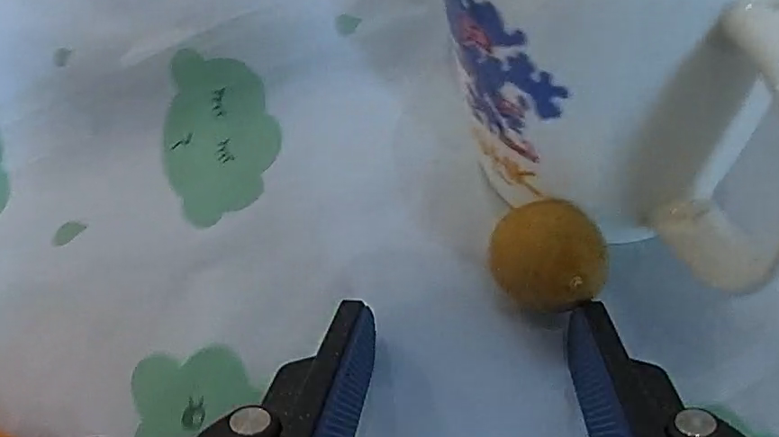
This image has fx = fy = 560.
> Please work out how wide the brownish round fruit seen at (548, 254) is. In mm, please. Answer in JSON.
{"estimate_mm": 26}
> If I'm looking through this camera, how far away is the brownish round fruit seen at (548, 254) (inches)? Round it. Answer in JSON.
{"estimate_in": 5}
